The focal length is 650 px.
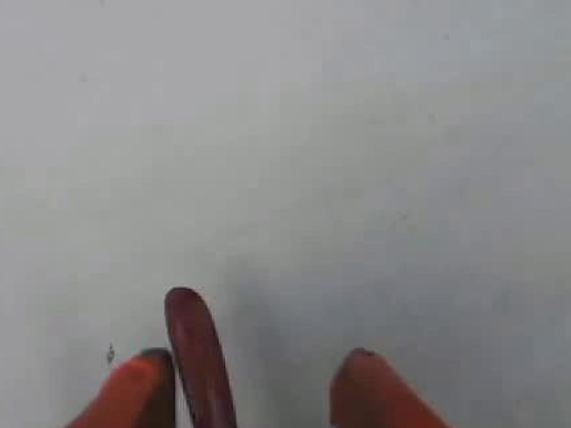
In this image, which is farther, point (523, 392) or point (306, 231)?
point (523, 392)

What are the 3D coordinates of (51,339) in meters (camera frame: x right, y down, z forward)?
(-0.084, 0.045, 0.231)

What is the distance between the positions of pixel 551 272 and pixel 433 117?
104 mm

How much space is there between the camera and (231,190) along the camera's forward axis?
0.933ft

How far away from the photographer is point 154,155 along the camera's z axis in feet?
0.895

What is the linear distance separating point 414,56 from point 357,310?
15.1 cm

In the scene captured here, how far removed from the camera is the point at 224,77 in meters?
0.302

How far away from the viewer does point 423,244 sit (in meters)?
0.324

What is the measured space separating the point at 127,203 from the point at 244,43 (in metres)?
0.103

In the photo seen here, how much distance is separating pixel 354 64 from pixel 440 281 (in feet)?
0.390

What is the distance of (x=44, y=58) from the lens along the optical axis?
0.264 meters

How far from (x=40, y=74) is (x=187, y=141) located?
0.065 m

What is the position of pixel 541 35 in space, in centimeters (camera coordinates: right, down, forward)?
(15.9, -11.1, 41.9)

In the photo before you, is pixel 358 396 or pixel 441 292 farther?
pixel 441 292

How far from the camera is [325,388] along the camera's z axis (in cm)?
27.5

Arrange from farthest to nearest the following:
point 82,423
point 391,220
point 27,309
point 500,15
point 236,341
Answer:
point 500,15 > point 391,220 > point 236,341 > point 27,309 > point 82,423

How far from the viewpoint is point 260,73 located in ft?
1.022

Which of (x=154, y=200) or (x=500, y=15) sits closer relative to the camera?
(x=154, y=200)

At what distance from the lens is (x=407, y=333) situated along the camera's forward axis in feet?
0.996

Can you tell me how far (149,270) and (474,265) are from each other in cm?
16.9

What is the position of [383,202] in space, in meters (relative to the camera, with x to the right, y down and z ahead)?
(0.048, -0.006, 0.321)

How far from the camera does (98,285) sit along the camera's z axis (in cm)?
24.5

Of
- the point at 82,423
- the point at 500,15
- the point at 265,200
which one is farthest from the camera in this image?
the point at 500,15
